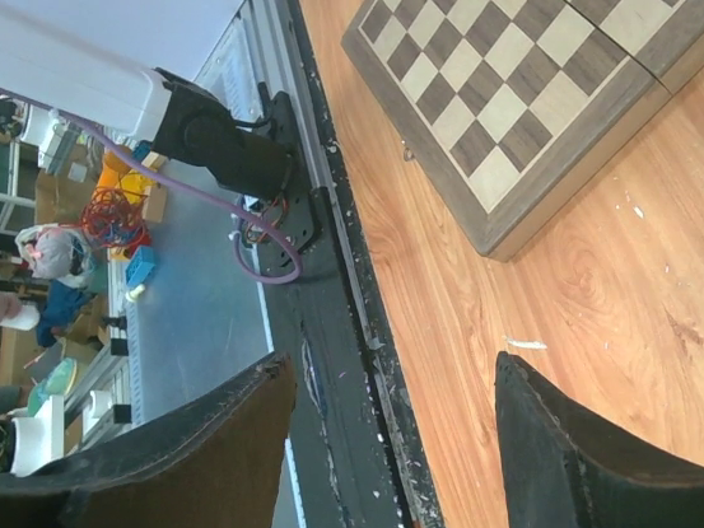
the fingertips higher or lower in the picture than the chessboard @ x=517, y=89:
lower
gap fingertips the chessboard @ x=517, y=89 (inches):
10.6
